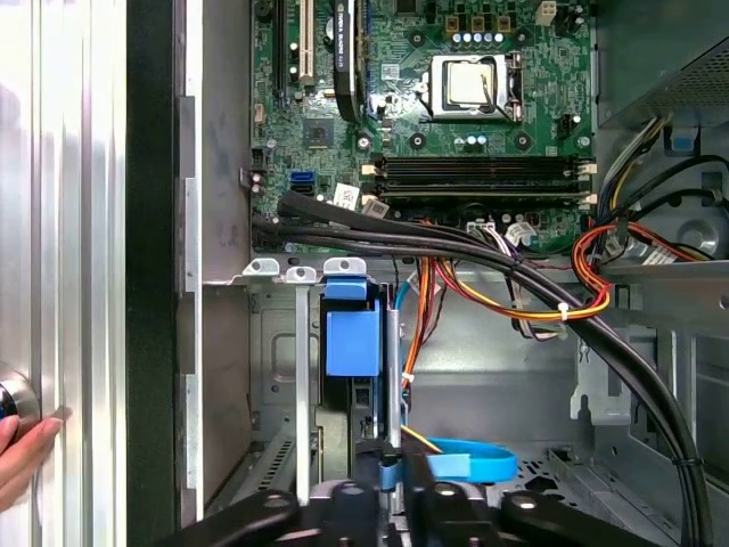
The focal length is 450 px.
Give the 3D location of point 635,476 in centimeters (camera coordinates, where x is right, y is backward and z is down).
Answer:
(16.4, -27.1, 12.0)

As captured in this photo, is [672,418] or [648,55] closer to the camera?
[672,418]

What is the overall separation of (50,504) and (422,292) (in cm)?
33.1

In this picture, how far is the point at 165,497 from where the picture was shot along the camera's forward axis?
0.546ft

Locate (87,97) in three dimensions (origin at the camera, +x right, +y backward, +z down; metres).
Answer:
(-0.216, -0.346, -0.141)

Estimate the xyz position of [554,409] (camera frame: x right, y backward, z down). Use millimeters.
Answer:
(141, -332, 97)

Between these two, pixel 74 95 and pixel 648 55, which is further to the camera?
pixel 74 95

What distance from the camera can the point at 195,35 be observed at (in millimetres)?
174

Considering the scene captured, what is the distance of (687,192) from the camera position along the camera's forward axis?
32.3 centimetres

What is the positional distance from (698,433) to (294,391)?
0.807 feet

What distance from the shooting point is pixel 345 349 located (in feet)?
0.592

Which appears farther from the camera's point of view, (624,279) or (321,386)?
(624,279)

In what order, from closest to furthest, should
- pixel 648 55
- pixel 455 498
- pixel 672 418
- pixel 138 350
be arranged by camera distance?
pixel 455 498
pixel 138 350
pixel 672 418
pixel 648 55

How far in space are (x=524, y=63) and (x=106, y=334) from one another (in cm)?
37.0

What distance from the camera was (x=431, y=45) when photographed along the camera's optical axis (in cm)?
32.1

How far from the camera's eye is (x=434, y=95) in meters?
0.316

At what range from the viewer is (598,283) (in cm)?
26.7

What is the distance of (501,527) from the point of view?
0.102 meters

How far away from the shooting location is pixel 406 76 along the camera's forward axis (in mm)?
322

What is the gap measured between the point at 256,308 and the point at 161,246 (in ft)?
0.565

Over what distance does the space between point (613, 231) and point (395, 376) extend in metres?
0.192

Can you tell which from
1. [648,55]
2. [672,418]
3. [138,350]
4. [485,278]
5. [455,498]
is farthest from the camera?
[485,278]
